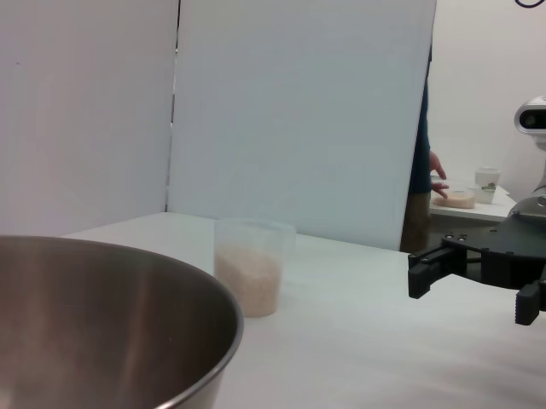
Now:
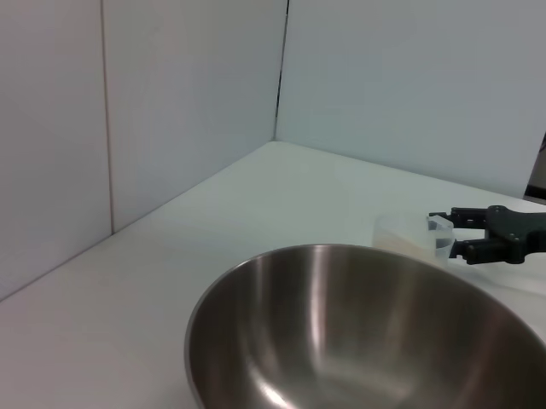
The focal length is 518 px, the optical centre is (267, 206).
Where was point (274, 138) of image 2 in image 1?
[165, 209]
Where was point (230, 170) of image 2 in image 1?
[109, 228]
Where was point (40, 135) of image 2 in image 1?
out of view
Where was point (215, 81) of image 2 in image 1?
[89, 133]
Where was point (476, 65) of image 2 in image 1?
[339, 129]
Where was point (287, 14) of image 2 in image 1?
[174, 95]
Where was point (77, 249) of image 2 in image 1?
out of view
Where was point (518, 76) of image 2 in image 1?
[375, 137]
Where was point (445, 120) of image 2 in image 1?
[319, 182]
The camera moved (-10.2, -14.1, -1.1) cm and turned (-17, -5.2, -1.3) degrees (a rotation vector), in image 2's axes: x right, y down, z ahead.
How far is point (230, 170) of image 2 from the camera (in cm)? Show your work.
In image 1: (109, 228)
Lens distortion: small
Without the rotation = (109, 228) rotated by (17, 5.2, 1.3) degrees = (156, 69)
Disparity in y = 69 - 170 = -101 px
Pixels from centre = 69 - 206 = -137 px
Depth = (focal length * move down - pixels from centre * move ahead) / disparity = (518 * (-14.1) - (-137) * (-1.1)) / (-101) = (-7303.8 - 150.7) / (-101) = -7454.5 / (-101) = 73.8 cm
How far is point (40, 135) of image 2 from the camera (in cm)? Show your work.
In image 1: out of view, so can't triangulate
Estimated depth: about 43.5 cm
